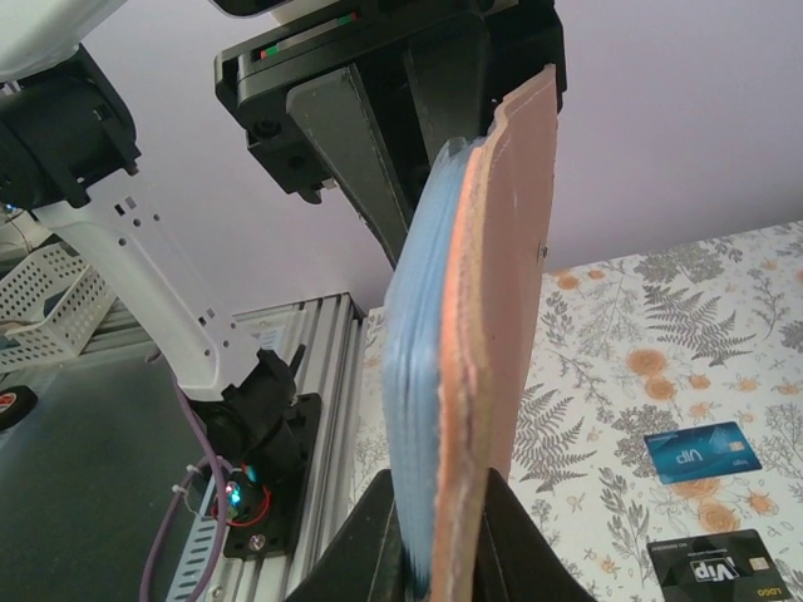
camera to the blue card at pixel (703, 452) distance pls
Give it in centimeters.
48.4 cm
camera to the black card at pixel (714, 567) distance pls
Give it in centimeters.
40.6 cm
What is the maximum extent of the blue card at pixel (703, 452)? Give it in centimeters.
8.6 cm
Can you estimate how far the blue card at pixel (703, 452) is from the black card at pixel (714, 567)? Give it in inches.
4.2 in
